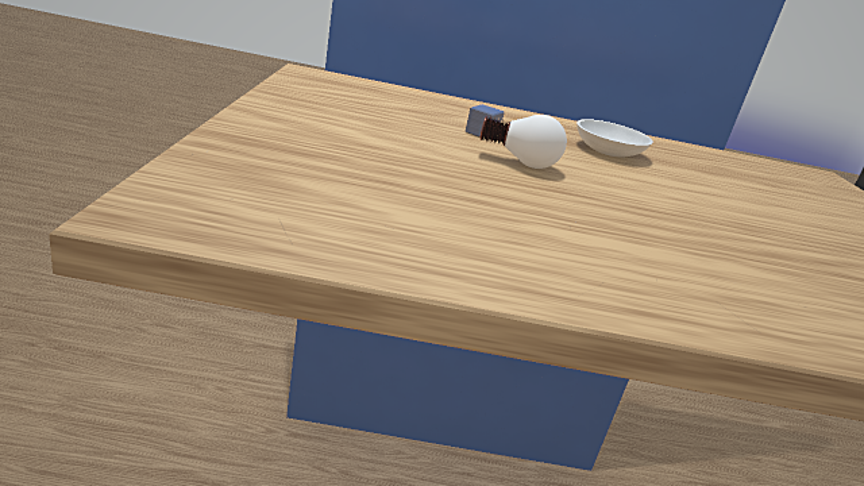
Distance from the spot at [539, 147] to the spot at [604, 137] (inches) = 8.1
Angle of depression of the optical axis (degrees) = 26
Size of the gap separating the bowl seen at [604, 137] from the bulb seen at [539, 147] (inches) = 3.4
